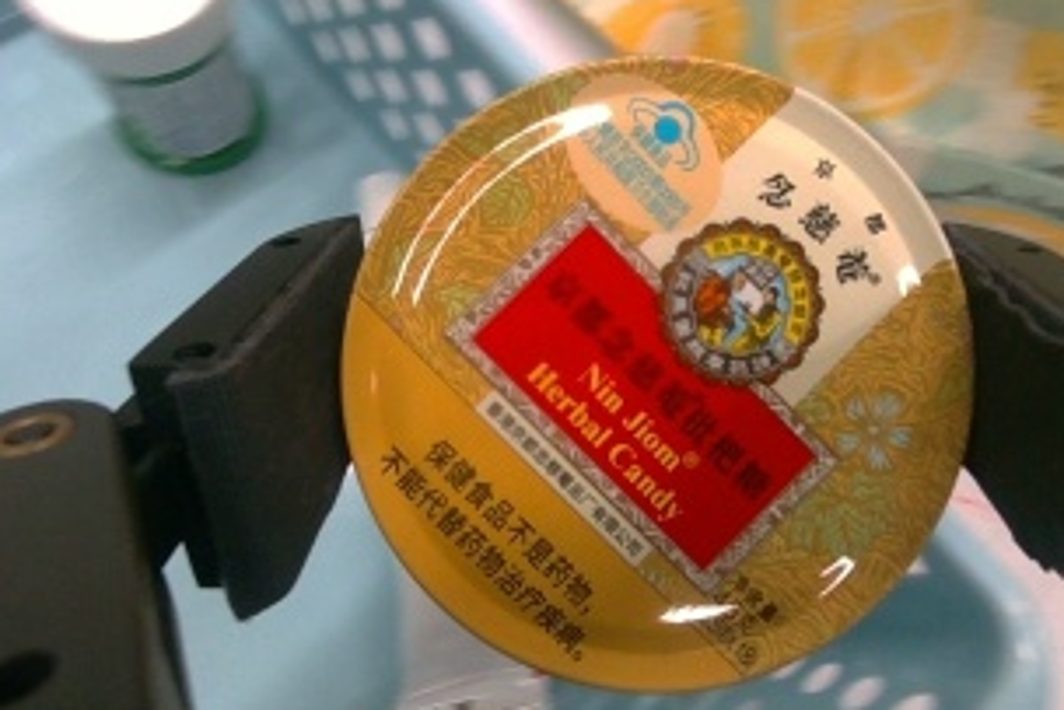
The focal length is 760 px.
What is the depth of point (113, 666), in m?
0.043
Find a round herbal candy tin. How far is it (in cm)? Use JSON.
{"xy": [659, 341], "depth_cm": 7.6}
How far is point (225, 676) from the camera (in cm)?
17.2
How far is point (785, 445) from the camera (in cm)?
7.7
